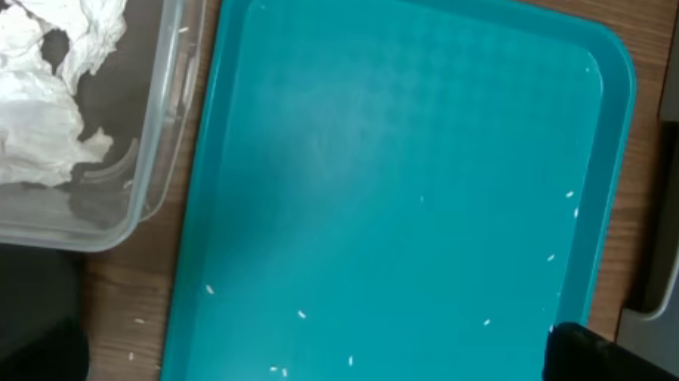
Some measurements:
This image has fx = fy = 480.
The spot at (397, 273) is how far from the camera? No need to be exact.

Around 0.35m.

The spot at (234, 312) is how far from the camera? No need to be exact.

Around 0.32m.

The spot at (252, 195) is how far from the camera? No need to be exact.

Around 0.32m.

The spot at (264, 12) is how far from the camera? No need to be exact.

Around 0.30m.

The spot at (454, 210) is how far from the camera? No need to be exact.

Around 0.35m.

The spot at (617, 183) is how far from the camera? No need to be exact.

Around 0.39m.

